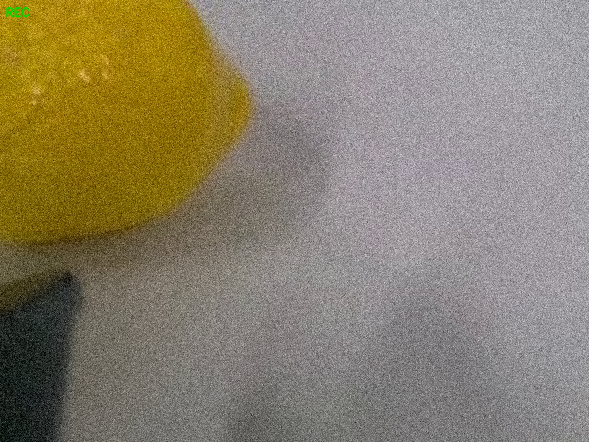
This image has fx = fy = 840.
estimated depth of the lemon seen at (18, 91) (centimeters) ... 13.1
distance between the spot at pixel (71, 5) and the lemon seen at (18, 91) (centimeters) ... 1.7
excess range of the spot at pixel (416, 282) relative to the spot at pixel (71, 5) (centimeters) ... 2.1
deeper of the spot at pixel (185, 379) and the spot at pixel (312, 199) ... spot at pixel (312, 199)
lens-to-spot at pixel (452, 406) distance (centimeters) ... 13.9
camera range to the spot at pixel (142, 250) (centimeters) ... 15.7
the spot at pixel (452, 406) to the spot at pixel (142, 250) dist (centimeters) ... 6.3
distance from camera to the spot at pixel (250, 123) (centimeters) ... 18.3
